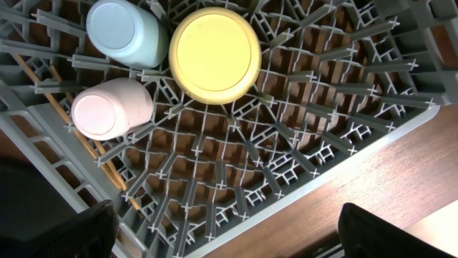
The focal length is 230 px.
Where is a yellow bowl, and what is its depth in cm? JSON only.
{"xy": [214, 53], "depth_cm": 25.4}
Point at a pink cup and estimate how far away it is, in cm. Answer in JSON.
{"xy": [111, 107], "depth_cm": 24.6}
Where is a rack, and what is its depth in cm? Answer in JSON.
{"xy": [287, 165], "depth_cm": 36.9}
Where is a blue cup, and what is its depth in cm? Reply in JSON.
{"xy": [126, 32], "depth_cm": 23.2}
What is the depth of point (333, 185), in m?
0.396
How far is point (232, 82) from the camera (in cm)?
26.1
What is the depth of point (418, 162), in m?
0.393
